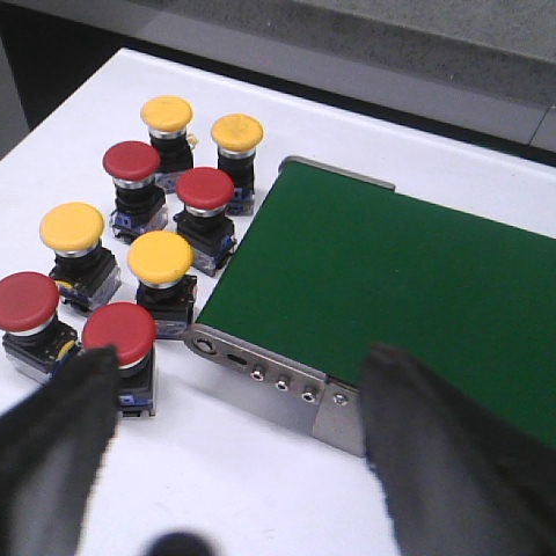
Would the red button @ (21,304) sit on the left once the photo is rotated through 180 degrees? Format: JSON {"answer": "no"}
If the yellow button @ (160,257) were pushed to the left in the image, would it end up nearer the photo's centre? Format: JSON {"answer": "no"}
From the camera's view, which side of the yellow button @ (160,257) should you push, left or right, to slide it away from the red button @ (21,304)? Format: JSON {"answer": "left"}
